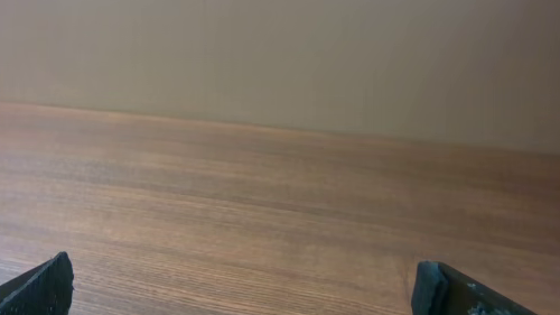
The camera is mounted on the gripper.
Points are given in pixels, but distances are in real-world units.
distance from the point at (541, 285) to the point at (484, 100)	31.1 cm
distance from camera to the point at (430, 127)	60.4 cm
the point at (484, 100) depth beyond the point at (318, 253)	21.1 cm
the point at (342, 14) or the point at (138, 90) farther away	The point at (138, 90)
the point at (541, 285) distance from lens	35.1 cm
